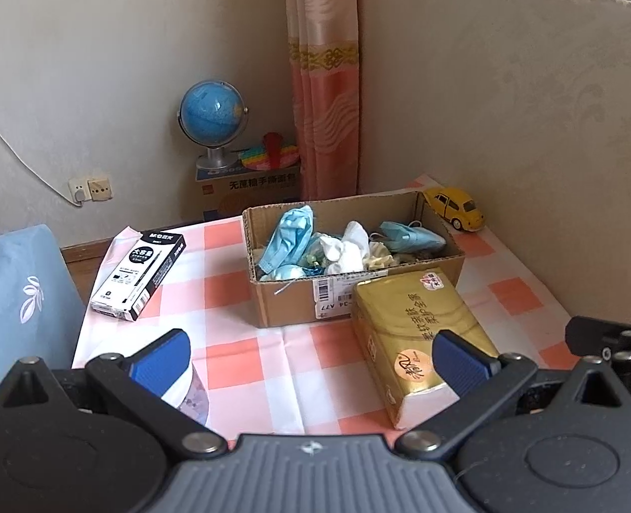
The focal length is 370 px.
Input: Of the point at (38, 138) and the point at (398, 2), which sits deeper in the scene?
Output: point at (38, 138)
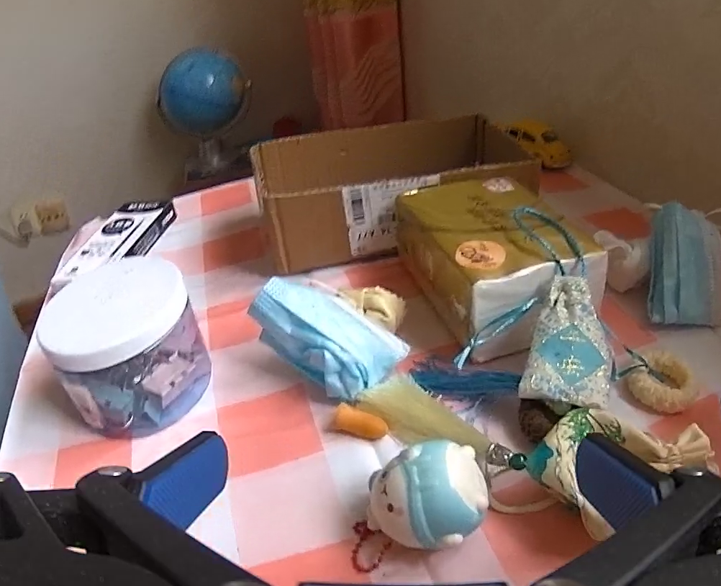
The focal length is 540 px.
Input: Of the point at (683, 400) and the point at (628, 170), which sits deeper in the scene?
Output: point at (628, 170)
